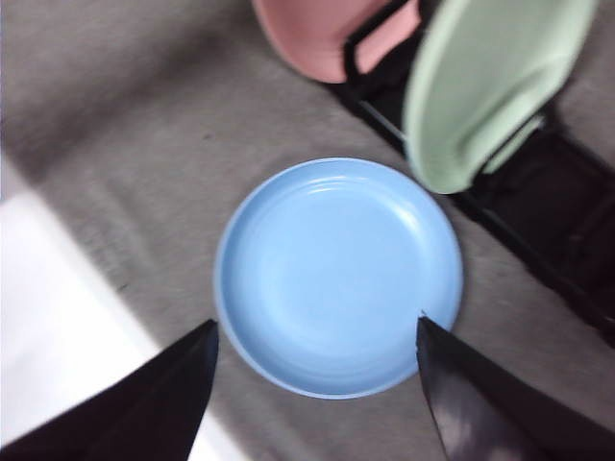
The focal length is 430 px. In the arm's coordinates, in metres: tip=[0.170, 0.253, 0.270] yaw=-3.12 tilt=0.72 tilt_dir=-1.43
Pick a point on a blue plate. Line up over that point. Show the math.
Blue plate: pixel (336, 254)
Where the gripper would land: (344, 366)
Error right in the image: about -0.005 m
Error up in the image: about 0.094 m
Image right, in the arm's axes = (cos(yaw), sin(yaw)) = (cos(-3.12), sin(-3.12)) = (-1.000, -0.022)
Image up, in the arm's axes = (-sin(yaw), cos(yaw)) = (0.022, -1.000)
Move = error right * image right + error up * image up = -0.005 * (-1.000, -0.022) + 0.094 * (0.022, -1.000) = (0.007, -0.094) m
Target = tip + move = (0.170, 0.253) + (0.007, -0.094) = (0.177, 0.159) m
Length of the move = sqrt(0.007^2 + (-0.094)^2) = 0.094 m
Already lined up (within 0.02 m)? 0.094 >= 0.02, so no
